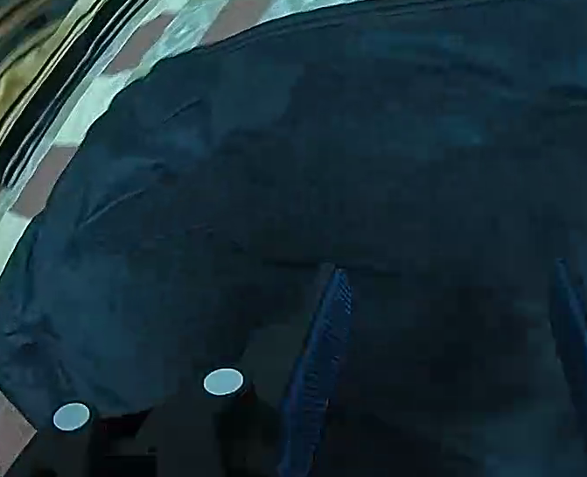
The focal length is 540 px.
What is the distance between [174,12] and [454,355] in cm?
60.2

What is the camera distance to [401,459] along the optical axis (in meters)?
0.170

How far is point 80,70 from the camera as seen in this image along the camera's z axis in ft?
2.342

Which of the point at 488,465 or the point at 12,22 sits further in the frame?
the point at 12,22

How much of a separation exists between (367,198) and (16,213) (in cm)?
48.6

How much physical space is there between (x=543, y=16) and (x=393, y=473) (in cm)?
23.0

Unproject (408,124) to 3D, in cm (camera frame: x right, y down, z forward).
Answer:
(5.6, -5.6, 25.5)

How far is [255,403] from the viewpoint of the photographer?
7.9cm

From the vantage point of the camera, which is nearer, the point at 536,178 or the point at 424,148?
the point at 536,178

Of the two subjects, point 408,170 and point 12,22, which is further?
point 12,22

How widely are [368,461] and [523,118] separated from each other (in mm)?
159

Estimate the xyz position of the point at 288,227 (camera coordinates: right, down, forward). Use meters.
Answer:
(-0.003, -0.005, 0.262)

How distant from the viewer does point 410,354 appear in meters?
0.188

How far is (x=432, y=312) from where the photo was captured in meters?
0.194

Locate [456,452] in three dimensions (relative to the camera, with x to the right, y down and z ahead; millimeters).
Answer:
(48, 72, 161)

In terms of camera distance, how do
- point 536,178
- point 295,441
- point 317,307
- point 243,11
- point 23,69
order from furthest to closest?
1. point 23,69
2. point 243,11
3. point 536,178
4. point 317,307
5. point 295,441

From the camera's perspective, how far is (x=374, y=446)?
0.177 metres

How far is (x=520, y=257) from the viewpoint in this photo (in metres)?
0.184

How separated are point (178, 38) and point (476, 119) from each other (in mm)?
447

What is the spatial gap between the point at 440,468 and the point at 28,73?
743 millimetres

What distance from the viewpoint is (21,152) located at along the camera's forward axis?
0.665 meters

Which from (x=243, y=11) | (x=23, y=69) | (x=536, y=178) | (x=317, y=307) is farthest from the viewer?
(x=23, y=69)

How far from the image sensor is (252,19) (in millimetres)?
503
